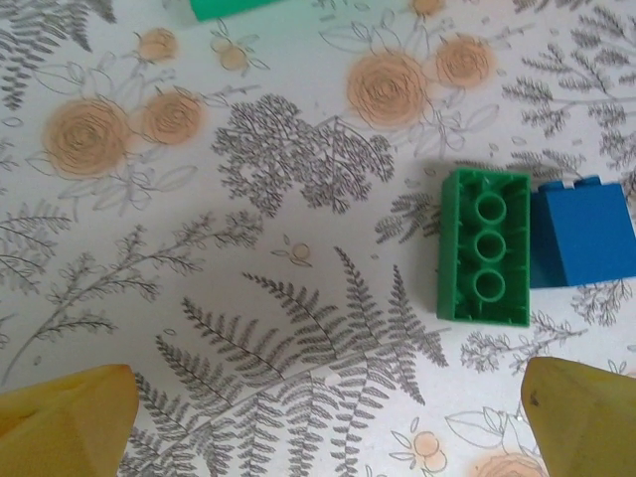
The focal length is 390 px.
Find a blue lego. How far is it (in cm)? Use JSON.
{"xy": [581, 234], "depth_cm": 15.1}
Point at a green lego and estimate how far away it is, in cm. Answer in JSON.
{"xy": [484, 246], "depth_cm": 16.8}
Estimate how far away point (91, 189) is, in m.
0.180
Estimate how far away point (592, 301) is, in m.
0.177
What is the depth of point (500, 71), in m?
0.195
